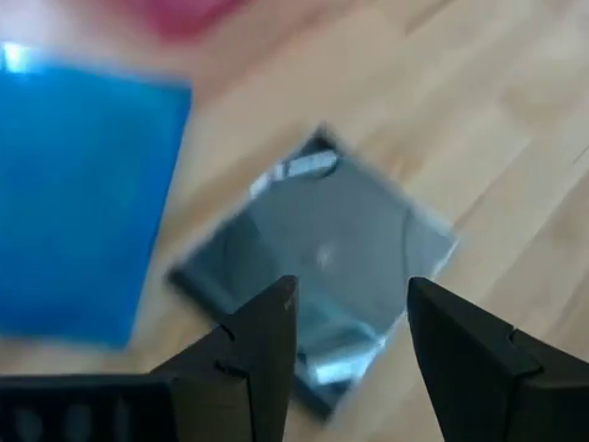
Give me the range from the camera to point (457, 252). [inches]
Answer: Approximately 10.9 in.
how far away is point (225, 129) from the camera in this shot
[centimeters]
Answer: Approximately 28.5 cm.
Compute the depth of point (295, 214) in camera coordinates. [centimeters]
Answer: Approximately 27.1 cm.
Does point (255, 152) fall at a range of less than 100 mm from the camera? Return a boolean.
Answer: False
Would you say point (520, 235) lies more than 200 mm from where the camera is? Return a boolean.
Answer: True
